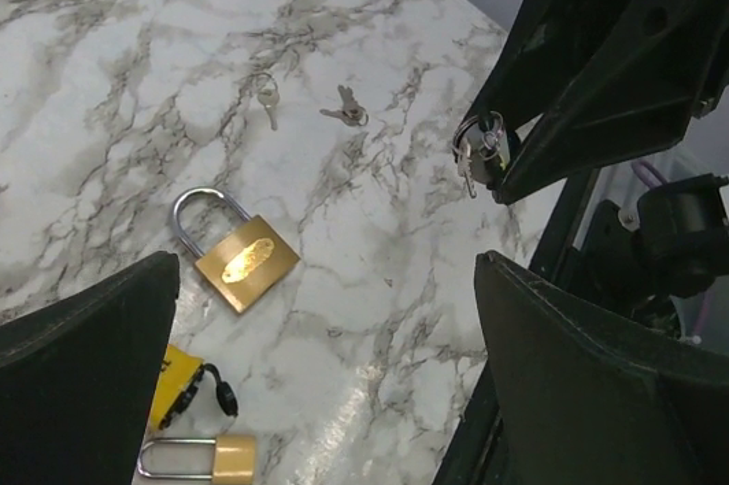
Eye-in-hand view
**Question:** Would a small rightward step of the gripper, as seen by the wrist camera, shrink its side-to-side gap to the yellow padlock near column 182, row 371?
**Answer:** No

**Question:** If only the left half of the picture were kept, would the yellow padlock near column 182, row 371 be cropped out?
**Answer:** No

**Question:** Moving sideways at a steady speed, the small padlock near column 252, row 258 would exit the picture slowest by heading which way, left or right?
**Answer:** Right

